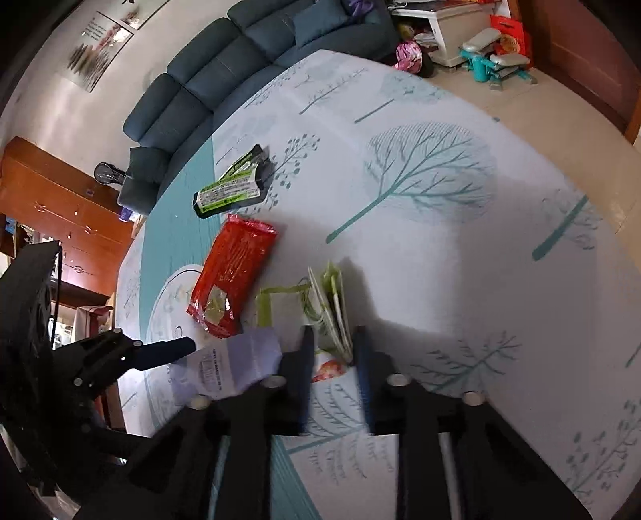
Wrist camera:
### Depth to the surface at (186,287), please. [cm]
Close to 22.8 cm.

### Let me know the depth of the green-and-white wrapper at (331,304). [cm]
13.3 cm from the camera.

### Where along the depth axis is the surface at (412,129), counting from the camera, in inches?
About 6.0 in.

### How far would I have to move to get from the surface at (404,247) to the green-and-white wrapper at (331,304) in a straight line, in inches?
About 2.0 in.

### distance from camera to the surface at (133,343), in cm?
I'd say 13.7 cm.

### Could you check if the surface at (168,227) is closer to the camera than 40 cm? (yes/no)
Yes.

